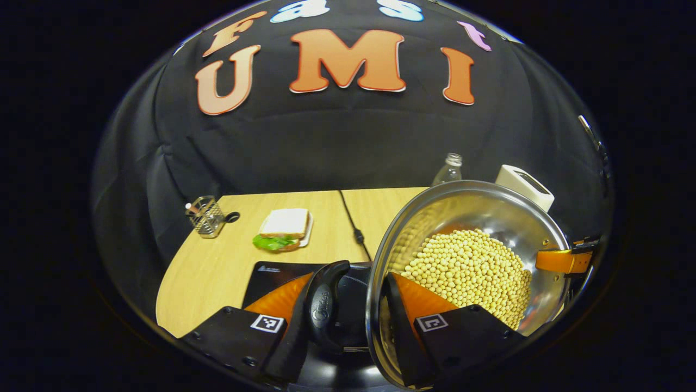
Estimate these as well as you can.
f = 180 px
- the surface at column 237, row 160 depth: 21.2 in
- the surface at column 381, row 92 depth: 15.8 in
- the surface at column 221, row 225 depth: 15.9 in
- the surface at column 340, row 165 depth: 22.4 in
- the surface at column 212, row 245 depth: 13.5 in
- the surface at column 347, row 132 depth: 19.2 in
